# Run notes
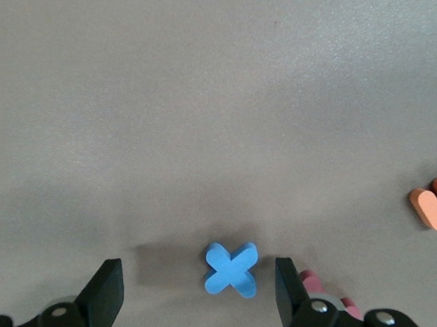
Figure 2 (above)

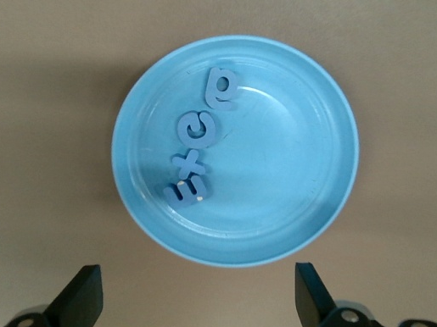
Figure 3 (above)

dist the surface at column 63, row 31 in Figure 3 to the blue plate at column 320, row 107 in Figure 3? 211 mm
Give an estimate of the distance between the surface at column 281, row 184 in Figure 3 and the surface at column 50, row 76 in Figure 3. 214 mm
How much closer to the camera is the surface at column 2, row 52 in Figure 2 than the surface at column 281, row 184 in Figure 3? 134 mm
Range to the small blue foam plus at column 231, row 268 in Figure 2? 157 mm
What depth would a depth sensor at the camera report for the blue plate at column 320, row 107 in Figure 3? 263 mm
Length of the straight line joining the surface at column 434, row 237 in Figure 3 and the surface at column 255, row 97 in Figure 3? 223 mm
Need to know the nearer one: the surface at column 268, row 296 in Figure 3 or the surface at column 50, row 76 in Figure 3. the surface at column 50, row 76 in Figure 3
